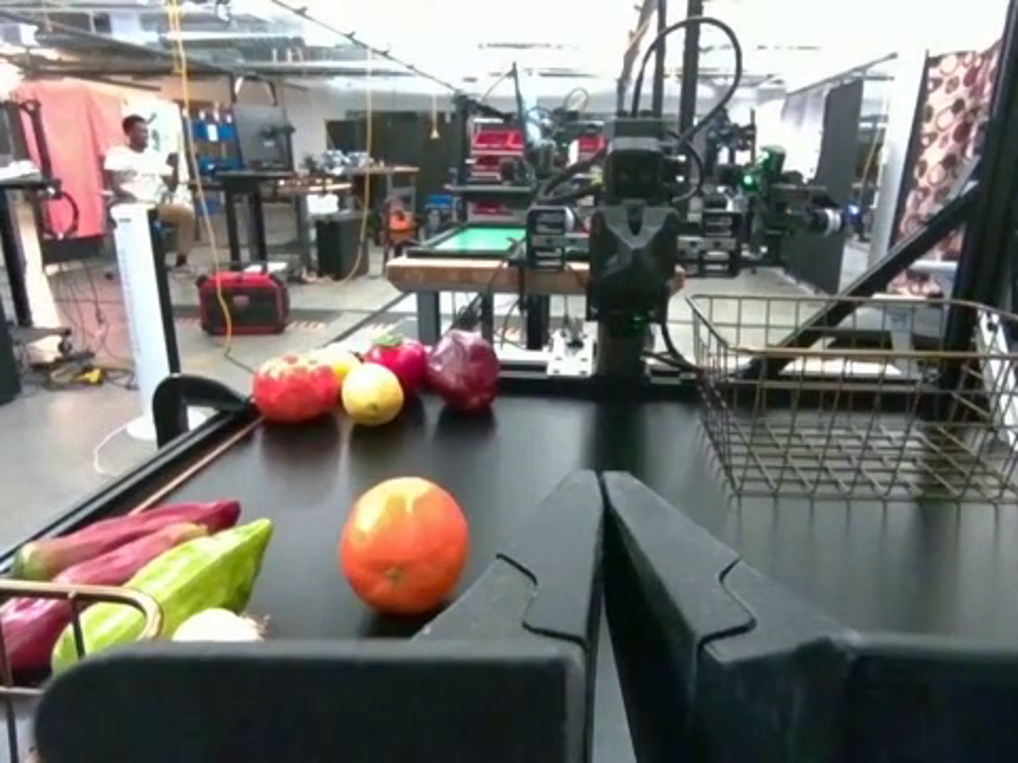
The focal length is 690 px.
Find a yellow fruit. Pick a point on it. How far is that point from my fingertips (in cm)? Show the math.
Where the fingertips would meet: pixel (607, 508), depth: about 11.0 cm
Yellow fruit: pixel (372, 391), depth: about 65.0 cm
Ahead = object depth - fingertip depth = 65.0 - 11.0 = 54.0 cm
Right of the fingertips: about -17.2 cm
Down from the fingertips: about -1.6 cm
Total distance = sqrt(ahead^2 + right^2 + down^2) = sqrt(54.0^2 + (-17.2)^2 + (-1.6)^2) = 56.7 cm
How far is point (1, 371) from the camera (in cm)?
322.7
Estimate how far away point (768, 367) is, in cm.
75.4
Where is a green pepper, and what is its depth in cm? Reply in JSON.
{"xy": [196, 579], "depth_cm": 34.6}
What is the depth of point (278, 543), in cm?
45.9
